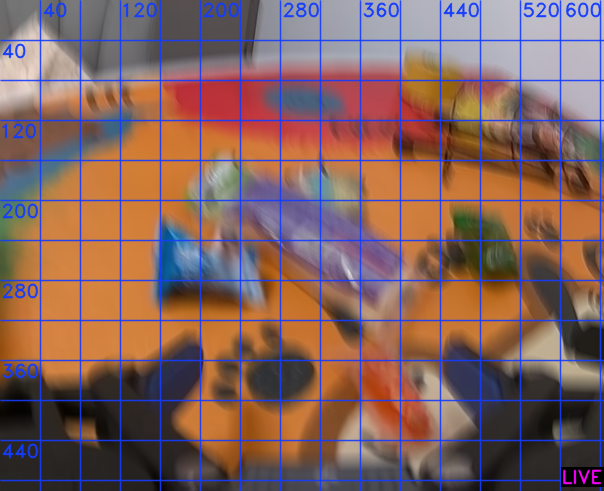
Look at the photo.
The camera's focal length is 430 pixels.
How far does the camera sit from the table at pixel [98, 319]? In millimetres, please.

218 millimetres

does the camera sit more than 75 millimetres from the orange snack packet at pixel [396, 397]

yes

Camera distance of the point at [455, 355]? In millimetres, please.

130 millimetres

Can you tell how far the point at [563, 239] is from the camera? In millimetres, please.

346 millimetres

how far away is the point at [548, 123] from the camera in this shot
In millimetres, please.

508 millimetres

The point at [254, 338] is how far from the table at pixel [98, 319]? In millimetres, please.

88 millimetres

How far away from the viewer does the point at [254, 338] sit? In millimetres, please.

226 millimetres

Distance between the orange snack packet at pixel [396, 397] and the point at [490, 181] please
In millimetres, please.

291 millimetres

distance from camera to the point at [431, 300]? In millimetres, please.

265 millimetres

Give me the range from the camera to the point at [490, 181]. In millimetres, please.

398 millimetres

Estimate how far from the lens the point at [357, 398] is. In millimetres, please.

207 millimetres

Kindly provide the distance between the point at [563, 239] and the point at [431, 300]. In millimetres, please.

181 millimetres

